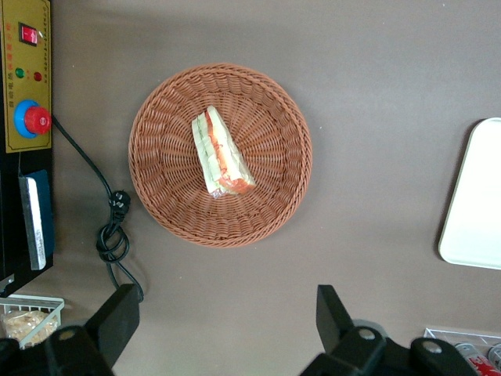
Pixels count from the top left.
To fit around the basket near [165, 157], the fingers should spread 29.1 cm.
The camera depth at the sandwich near [221, 153] is 43.1 cm.
The camera's distance to the basket near [165, 157] comes out to 52.6 cm.
